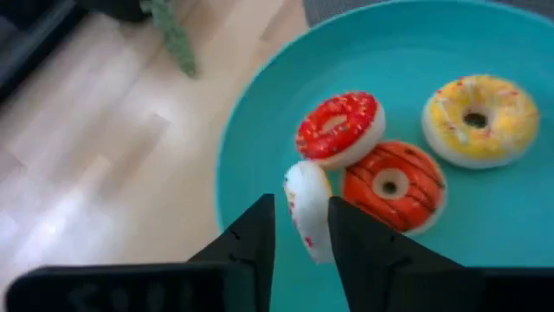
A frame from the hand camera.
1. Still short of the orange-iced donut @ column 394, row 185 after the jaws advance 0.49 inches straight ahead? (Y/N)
Y
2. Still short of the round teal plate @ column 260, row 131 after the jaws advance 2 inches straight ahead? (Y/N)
Y
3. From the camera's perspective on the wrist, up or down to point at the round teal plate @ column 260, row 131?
up
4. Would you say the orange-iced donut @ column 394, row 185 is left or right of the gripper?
right
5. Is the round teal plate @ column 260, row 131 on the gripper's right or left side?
left
